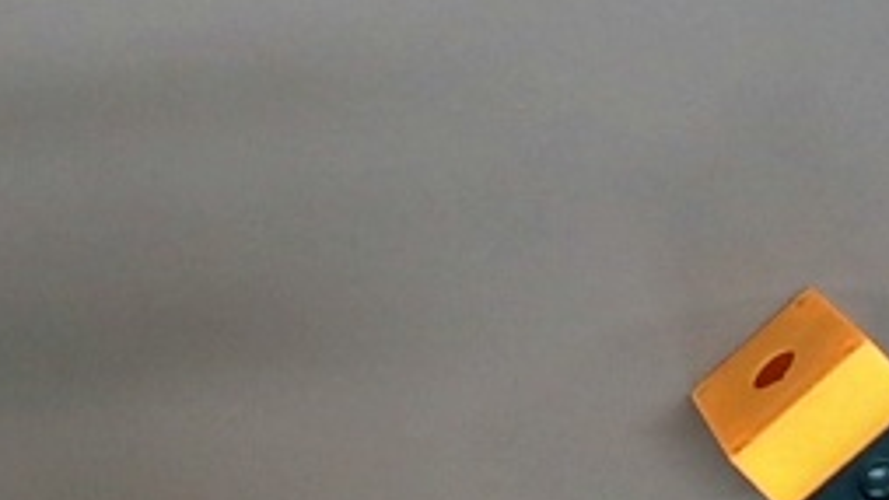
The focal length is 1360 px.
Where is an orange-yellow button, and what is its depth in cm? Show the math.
Pixel: (806, 396)
Endpoints: (731, 461), (868, 341)
Size in the image = √((868 − 731)² + (461 − 341)²) = 182 px
Actual size ≈ 7.0 cm
Depth = focal length × actual size ÷ size in the image = 1360 × 7.0 ÷ 182 = 52.3 cm
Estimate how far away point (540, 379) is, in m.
0.598
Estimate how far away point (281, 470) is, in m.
0.611
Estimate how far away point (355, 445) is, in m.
0.607
